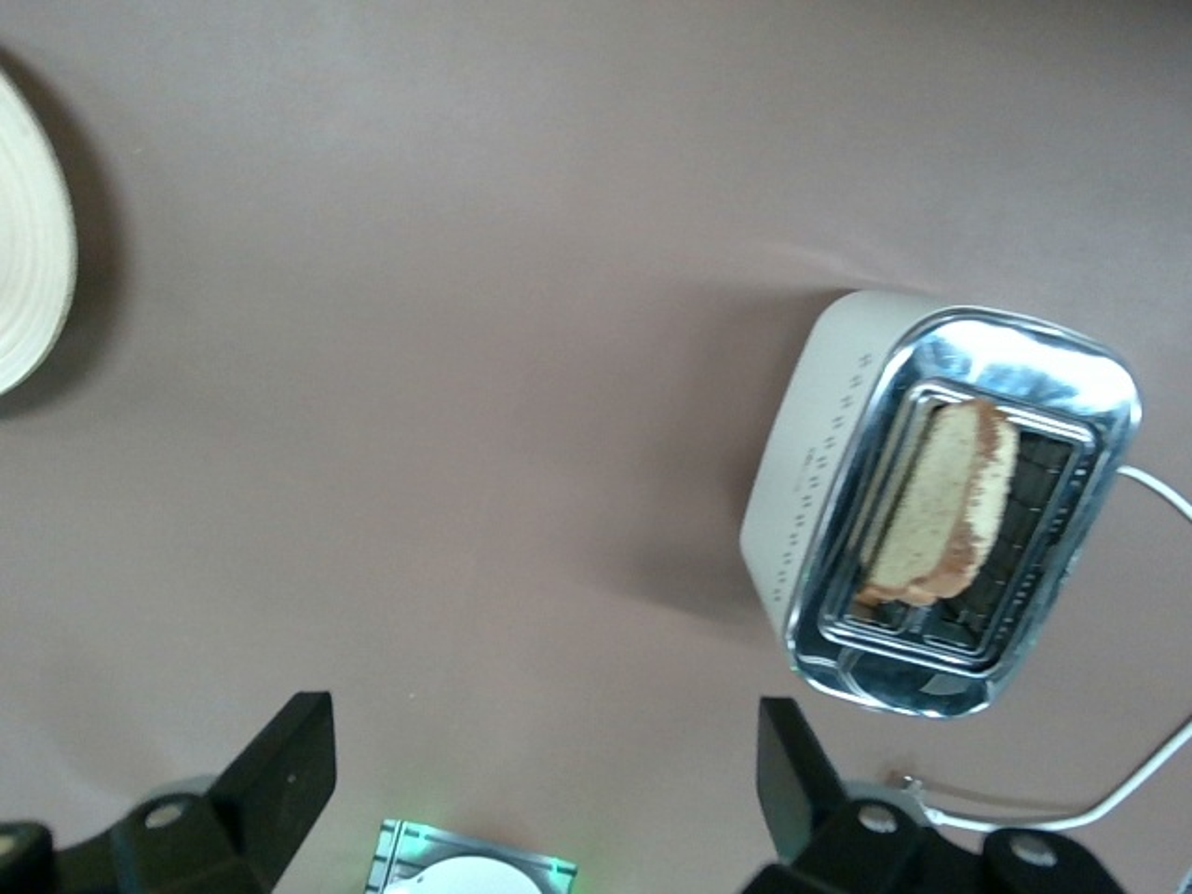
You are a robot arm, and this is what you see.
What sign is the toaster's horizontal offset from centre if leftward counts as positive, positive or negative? Negative.
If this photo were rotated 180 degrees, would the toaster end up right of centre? No.
